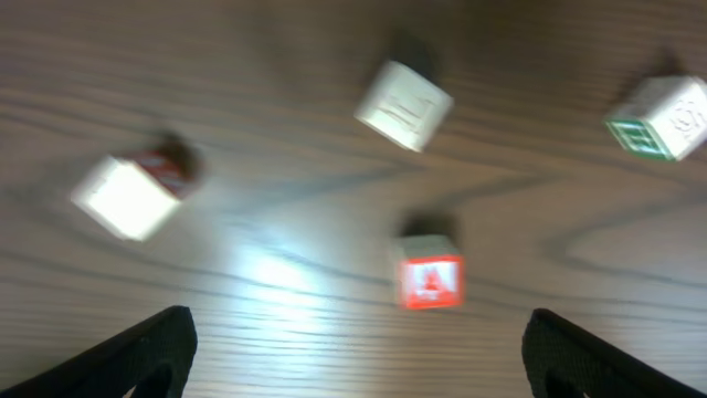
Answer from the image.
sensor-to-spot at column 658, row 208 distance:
0.221 m
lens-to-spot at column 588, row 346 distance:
0.072 m
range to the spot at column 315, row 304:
0.222 m
